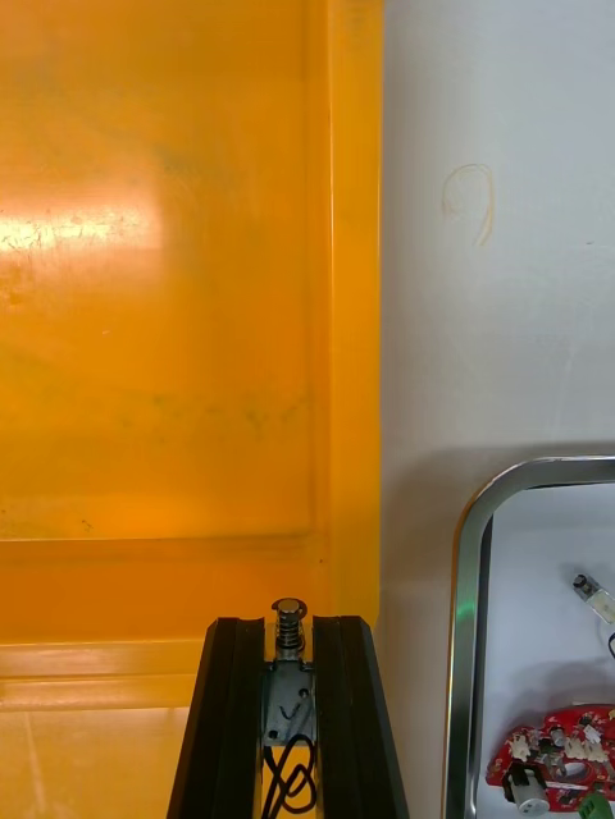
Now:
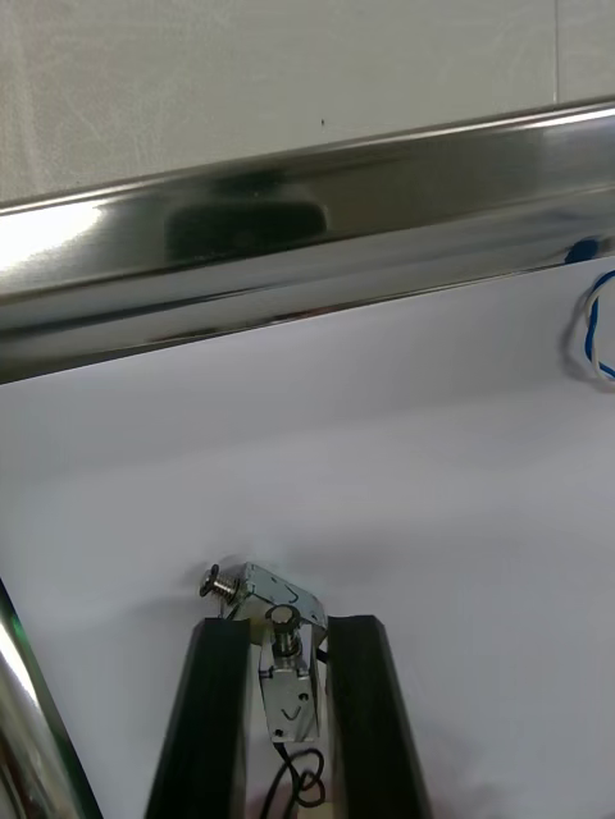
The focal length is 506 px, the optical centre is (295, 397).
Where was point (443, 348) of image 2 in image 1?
out of view
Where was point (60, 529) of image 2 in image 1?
[520, 549]
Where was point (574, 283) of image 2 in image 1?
out of view
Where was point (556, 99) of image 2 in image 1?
out of view
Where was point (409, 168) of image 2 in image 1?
out of view
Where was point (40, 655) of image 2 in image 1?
[489, 603]
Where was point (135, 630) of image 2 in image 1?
[532, 598]
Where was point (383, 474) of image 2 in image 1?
out of view
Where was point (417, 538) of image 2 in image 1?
out of view
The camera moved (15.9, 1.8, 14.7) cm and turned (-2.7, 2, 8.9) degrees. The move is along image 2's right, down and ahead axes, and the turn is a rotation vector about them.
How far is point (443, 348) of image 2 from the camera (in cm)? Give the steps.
In image 1: out of view, so can't triangulate
Depth by eye ≈ 10.1 cm
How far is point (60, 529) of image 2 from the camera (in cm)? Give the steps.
In image 1: (520, 549)
Lens distortion: small
With the camera's turn undone = (520, 549) rotated by (2.7, -2, -8.9) degrees = (515, 487)
Shift in x = 515 − 60 = 455 px
Pixels from centre = 515 − 295 = 220 px
Depth = (focal length × move right − pixels from centre × move ahead) ÷ shift = (506 × 15.9 − 220 × 14.7) ÷ 455 = (8045.4 − 3234) ÷ 455 = 4811.4 ÷ 455 = 10.6 cm
